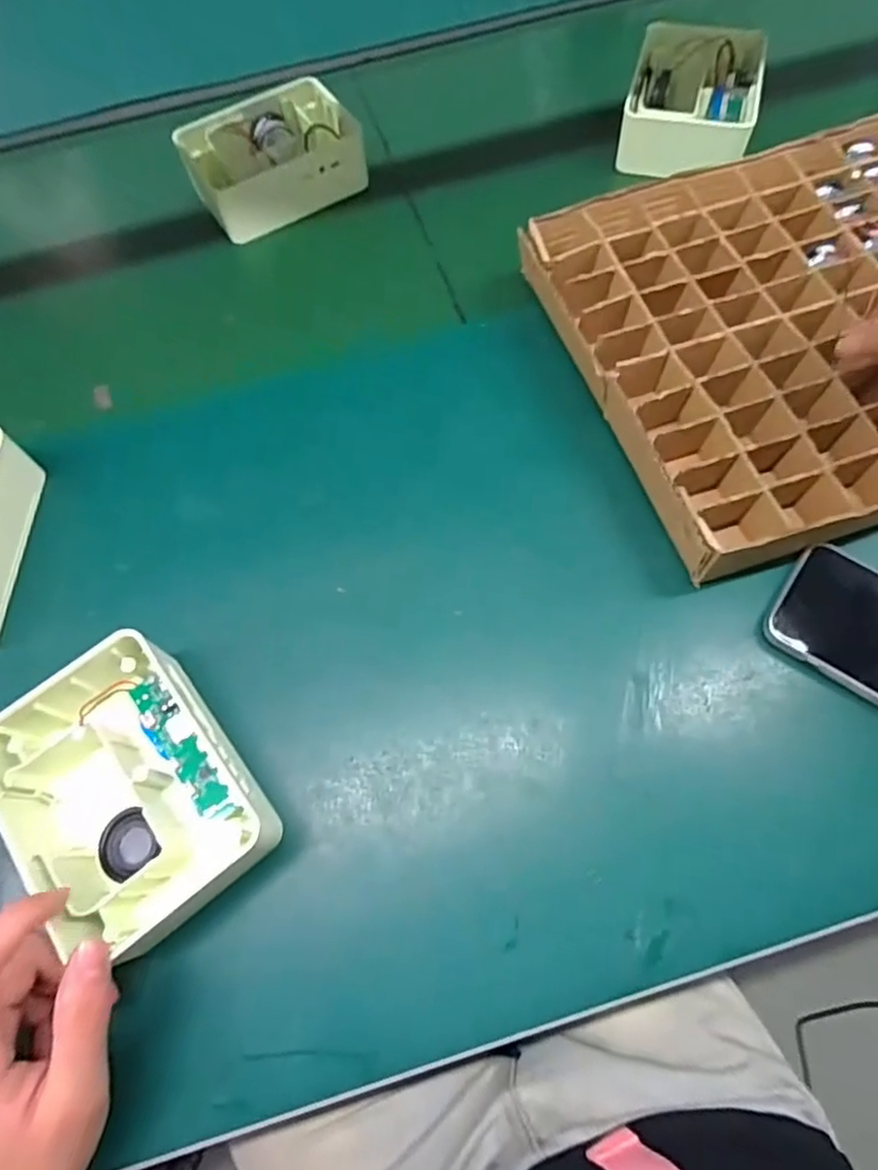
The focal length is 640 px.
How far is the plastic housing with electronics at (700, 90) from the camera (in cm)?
55.8
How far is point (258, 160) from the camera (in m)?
0.543
